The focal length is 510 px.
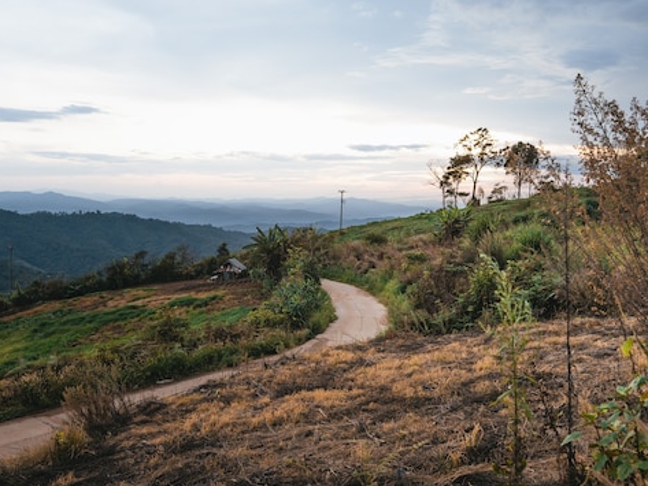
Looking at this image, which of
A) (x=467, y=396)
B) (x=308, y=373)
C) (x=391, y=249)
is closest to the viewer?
(x=467, y=396)

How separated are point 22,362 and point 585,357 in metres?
11.6

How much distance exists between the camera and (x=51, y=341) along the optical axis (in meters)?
15.1

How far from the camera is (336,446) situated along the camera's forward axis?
3.65 metres

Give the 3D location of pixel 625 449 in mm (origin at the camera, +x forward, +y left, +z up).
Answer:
(1959, -1136, -783)

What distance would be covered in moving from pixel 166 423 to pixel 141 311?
42.5ft

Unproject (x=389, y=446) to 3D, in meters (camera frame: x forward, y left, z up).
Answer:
(3.53, -0.46, -1.42)

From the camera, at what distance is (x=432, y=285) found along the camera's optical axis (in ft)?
33.6

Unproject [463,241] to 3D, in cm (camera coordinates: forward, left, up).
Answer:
(1245, -335, 2)

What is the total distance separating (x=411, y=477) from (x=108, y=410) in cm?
354

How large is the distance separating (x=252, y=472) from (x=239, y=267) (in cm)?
1785

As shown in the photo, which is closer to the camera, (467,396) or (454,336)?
(467,396)

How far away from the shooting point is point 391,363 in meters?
6.30

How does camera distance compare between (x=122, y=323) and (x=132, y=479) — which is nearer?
(x=132, y=479)

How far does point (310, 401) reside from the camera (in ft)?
16.6

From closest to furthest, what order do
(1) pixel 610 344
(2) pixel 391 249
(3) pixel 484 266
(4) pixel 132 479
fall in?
(4) pixel 132 479 < (1) pixel 610 344 < (3) pixel 484 266 < (2) pixel 391 249

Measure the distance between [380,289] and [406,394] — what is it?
367 inches

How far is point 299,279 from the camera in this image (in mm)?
13671

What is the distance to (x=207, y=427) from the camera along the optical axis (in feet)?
14.9

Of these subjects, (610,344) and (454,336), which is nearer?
(610,344)

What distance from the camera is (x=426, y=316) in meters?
8.86

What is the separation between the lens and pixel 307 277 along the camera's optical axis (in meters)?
15.0

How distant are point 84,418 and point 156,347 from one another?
14.6 ft
